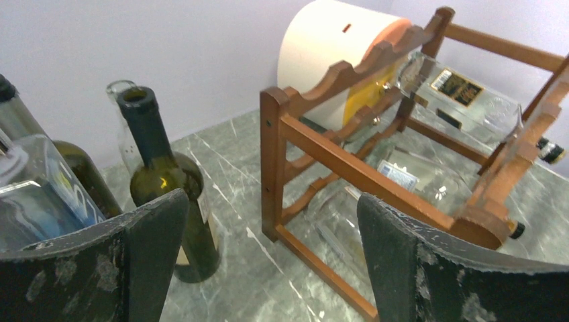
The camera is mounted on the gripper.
<question>Need depth of pixel <357, 166> from the camera.
A. 8.6 cm B. 42.3 cm C. 14.7 cm D. 24.9 cm</question>
<answer>D</answer>
<question>Need depth of pixel <164, 221> from the camera.
A. 7.8 cm B. 11.9 cm C. 5.1 cm D. 3.3 cm</question>
<answer>B</answer>
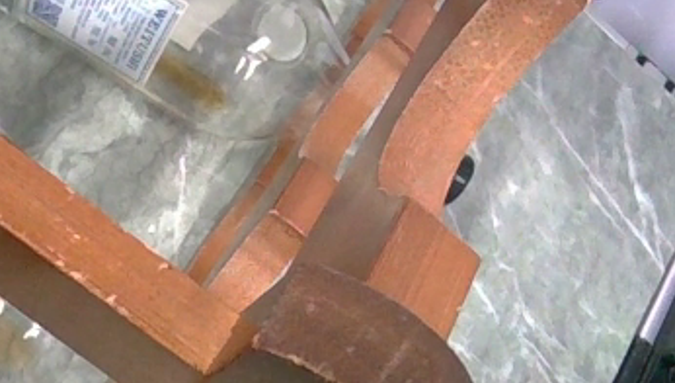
<question>Need depth of pixel <151, 92> from the camera.
A. 62.7 cm B. 40.5 cm</question>
<answer>B</answer>
<question>Need depth of pixel <110, 28> from the camera.
A. 21.8 cm B. 12.8 cm C. 37.3 cm D. 7.5 cm</question>
<answer>C</answer>
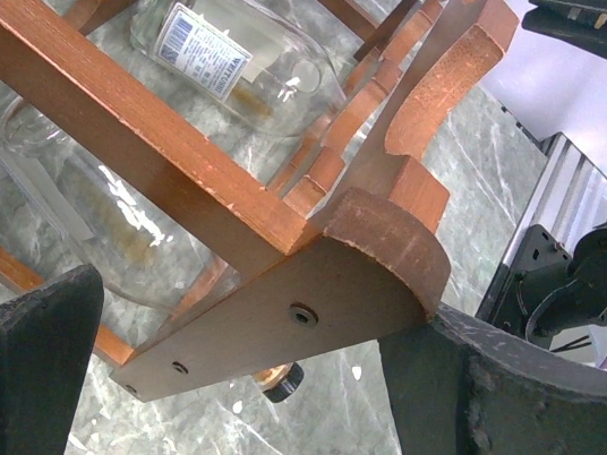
<question>Need depth of pixel <7, 146> from the camera.
A. 27.0 cm B. 54.7 cm</question>
<answer>A</answer>
<question>Need depth of pixel <384, 137> from the camera.
A. 110.7 cm B. 29.9 cm C. 15.6 cm D. 57.5 cm</question>
<answer>C</answer>
